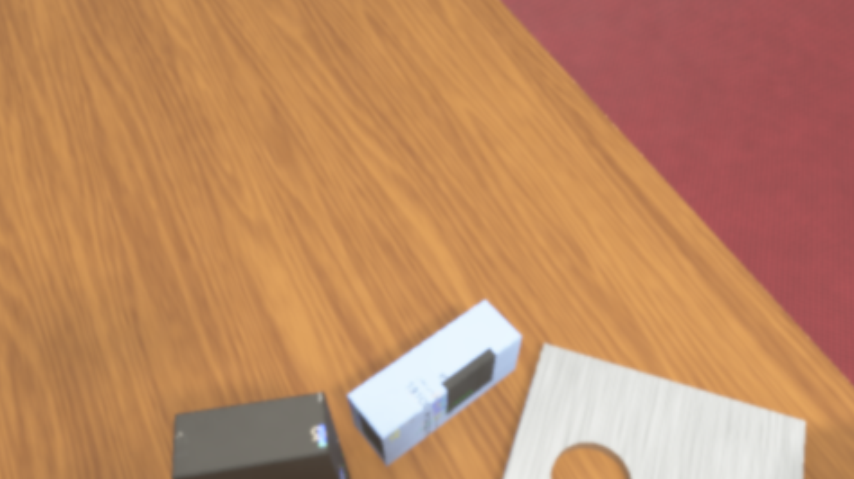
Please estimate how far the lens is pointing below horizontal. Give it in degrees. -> 52°
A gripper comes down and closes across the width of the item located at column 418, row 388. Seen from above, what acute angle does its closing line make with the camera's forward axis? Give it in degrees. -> 38°
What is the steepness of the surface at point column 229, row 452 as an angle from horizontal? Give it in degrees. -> 0°
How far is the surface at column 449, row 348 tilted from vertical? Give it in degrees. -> 90°
